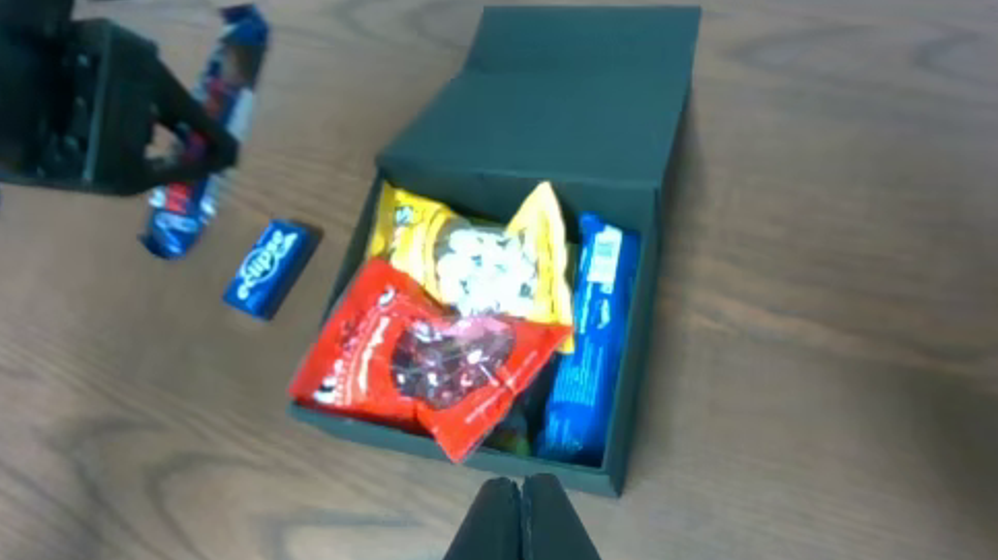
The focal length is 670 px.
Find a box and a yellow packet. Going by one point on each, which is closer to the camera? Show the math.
Box: pixel (560, 106), depth ≈ 52.4 cm
Yellow packet: pixel (490, 271), depth ≈ 44.4 cm
Compare the depths: 44.4 < 52.4
Closer to the camera: yellow packet
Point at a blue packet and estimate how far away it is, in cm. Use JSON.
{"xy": [579, 410], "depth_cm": 40.3}
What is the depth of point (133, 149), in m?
0.276
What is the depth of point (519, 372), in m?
0.391
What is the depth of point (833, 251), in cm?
45.9
